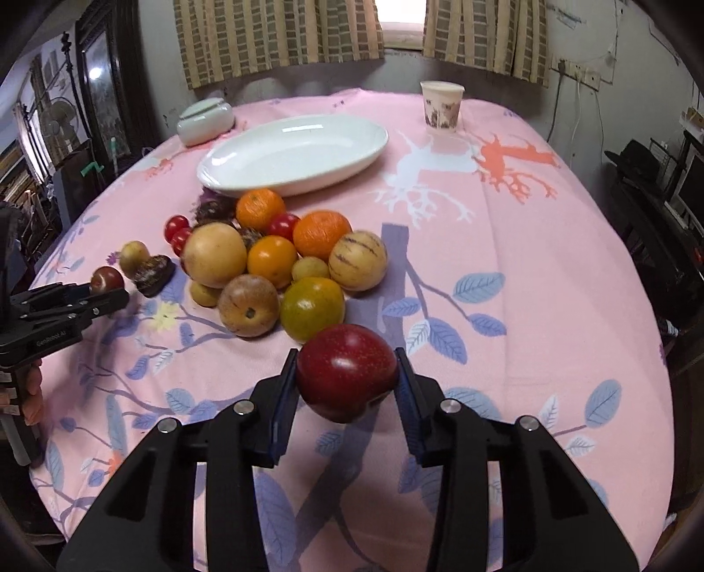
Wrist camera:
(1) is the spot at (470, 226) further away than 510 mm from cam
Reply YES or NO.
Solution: NO
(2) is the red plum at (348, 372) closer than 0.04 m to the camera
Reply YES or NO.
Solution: NO
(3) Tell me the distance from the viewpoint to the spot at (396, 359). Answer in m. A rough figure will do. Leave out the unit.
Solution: 0.10
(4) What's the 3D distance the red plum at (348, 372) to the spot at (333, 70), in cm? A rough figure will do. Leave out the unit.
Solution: 119
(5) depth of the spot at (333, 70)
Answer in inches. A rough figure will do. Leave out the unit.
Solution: 33
